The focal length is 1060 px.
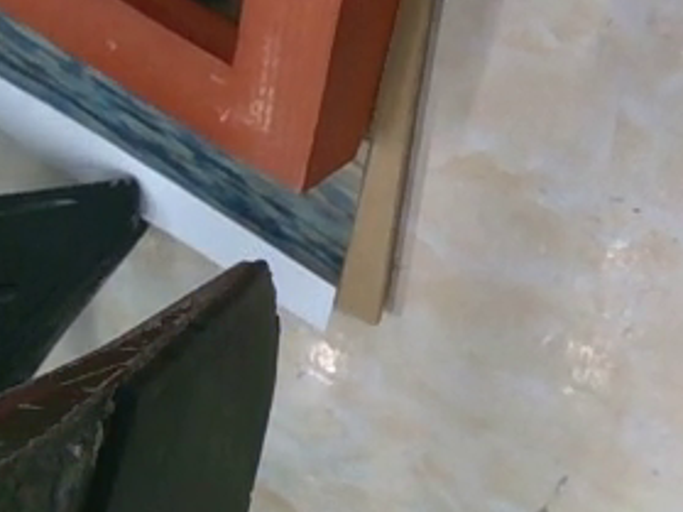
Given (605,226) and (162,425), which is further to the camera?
(605,226)

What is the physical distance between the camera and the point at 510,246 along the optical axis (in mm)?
227

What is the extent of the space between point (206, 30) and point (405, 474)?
135 mm

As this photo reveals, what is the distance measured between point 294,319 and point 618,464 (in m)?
0.092

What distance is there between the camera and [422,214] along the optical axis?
0.238 m

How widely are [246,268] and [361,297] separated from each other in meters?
0.124

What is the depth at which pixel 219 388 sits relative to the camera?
12.7 centimetres

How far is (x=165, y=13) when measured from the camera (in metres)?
0.219

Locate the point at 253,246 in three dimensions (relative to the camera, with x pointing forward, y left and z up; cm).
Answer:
(27.9, 2.1, 0.3)

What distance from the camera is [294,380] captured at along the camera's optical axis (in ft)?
0.984

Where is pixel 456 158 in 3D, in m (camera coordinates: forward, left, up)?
(0.223, -0.025, 0.021)

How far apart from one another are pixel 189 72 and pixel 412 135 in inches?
1.86

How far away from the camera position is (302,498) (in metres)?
0.331

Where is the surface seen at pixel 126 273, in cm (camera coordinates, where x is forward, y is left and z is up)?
(32.2, 5.9, -0.4)

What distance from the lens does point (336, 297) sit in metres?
0.270

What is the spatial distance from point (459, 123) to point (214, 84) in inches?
1.94

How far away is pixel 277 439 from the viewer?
32.1 centimetres

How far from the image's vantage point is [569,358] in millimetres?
234
